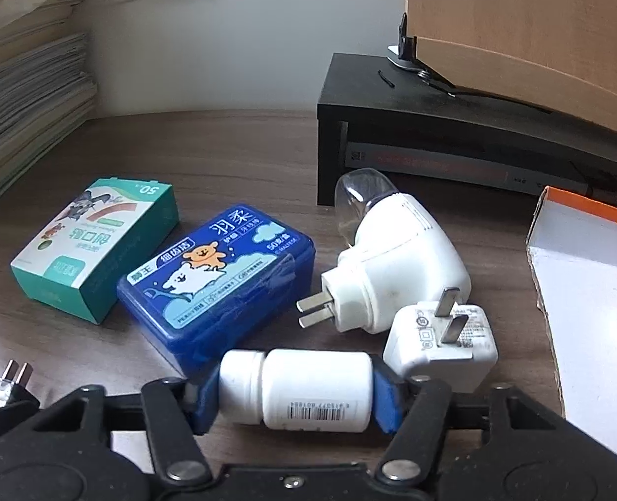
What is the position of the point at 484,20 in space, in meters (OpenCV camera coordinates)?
(0.140, -0.184, 0.225)

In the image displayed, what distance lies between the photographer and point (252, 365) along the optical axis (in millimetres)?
119

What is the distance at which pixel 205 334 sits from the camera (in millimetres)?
147

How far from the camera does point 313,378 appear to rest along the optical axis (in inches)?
4.70

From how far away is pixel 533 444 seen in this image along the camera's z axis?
0.179ft

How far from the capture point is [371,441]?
136 mm

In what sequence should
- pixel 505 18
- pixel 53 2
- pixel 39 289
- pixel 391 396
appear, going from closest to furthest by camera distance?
pixel 391 396 < pixel 39 289 < pixel 505 18 < pixel 53 2

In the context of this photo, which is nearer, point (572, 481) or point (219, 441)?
point (572, 481)

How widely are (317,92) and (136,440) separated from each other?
0.404m

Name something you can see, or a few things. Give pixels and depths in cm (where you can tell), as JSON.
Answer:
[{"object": "blue floss box", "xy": [218, 275], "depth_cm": 16.3}, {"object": "black monitor stand", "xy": [464, 147]}, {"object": "green box", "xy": [94, 246], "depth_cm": 18.0}, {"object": "white pill bottle", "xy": [297, 394], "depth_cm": 11.7}, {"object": "white-lined orange box", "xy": [607, 305], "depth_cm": 18.6}, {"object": "white charger", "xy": [442, 335], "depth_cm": 12.7}]

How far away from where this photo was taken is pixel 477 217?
0.259 meters

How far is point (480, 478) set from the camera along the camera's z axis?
4.8cm

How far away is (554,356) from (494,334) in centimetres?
4.0

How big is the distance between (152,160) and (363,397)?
0.998ft

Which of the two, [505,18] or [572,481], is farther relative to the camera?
[505,18]

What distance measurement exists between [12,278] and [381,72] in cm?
34.0

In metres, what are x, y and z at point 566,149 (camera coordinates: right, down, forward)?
(0.183, -0.075, 0.207)

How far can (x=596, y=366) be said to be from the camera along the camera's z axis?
0.505 feet
